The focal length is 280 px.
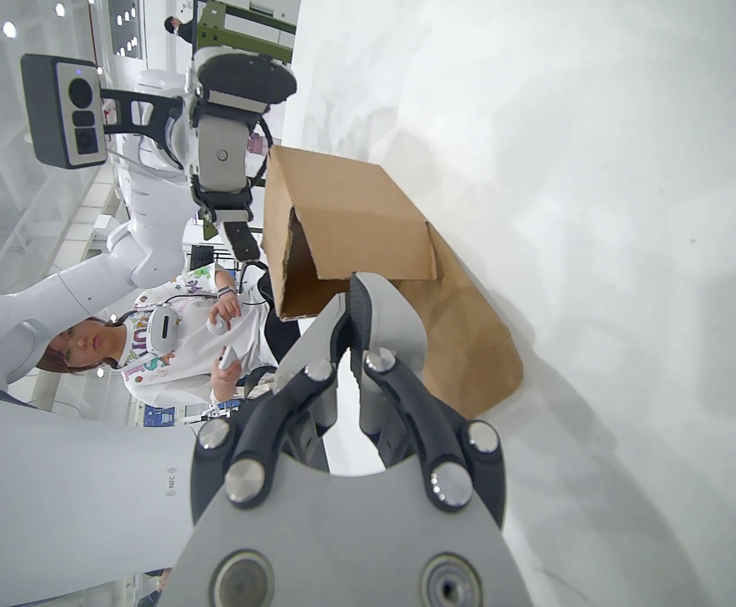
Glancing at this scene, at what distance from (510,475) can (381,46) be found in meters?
0.275

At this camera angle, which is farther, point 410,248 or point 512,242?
point 410,248

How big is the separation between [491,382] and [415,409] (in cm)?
6.4

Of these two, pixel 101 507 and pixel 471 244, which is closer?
pixel 471 244

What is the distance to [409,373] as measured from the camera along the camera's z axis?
79 millimetres

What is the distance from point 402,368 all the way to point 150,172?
409 millimetres

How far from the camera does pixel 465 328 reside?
0.130 m

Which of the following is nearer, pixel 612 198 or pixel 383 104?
pixel 612 198

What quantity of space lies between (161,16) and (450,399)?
6.414 m

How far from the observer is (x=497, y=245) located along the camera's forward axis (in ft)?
0.380

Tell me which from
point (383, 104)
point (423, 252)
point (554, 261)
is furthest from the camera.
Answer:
point (383, 104)

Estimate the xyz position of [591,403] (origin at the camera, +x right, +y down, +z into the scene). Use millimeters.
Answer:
(73, 37, 83)

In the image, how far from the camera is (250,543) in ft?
0.157

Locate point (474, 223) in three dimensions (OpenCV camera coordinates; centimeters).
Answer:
(5.2, -3.0, 12.7)

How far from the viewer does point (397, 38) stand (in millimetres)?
177

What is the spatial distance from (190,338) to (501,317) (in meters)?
0.979

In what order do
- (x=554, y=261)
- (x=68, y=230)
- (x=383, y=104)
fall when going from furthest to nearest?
(x=68, y=230) → (x=383, y=104) → (x=554, y=261)

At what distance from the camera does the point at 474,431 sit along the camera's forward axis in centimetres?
6.7

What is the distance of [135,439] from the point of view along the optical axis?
0.397 metres

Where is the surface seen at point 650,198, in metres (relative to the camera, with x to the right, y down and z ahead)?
(0.078, -0.024, 0.069)

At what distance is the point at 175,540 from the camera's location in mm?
359

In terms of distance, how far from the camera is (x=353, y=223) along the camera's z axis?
0.141 metres

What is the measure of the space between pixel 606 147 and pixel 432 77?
109mm
